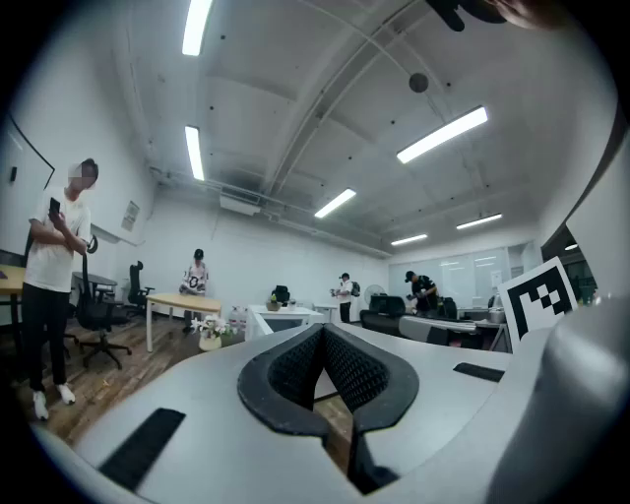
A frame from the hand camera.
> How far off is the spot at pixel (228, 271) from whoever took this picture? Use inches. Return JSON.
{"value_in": 132.1}
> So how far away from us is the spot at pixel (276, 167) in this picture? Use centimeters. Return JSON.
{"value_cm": 271.5}
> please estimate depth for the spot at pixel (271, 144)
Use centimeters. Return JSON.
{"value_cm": 229.9}
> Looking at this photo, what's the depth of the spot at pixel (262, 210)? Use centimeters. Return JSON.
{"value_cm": 346.7}
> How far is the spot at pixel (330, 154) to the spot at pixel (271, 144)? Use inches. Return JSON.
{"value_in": 44.7}
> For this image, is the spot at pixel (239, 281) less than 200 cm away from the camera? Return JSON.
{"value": false}
